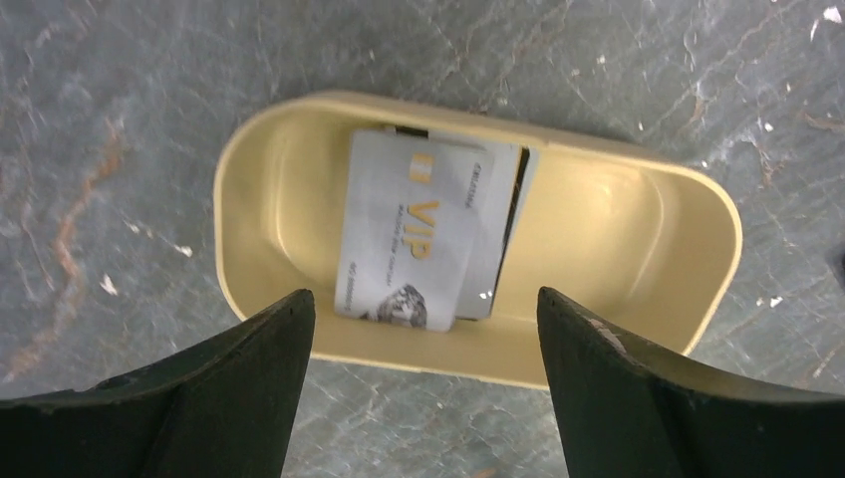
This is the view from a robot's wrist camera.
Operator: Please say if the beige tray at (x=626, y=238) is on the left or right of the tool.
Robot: right
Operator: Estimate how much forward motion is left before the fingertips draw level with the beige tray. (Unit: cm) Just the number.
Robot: 4.4
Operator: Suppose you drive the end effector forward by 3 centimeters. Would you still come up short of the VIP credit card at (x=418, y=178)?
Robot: Yep
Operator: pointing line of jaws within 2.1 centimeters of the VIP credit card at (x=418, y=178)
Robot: Yep
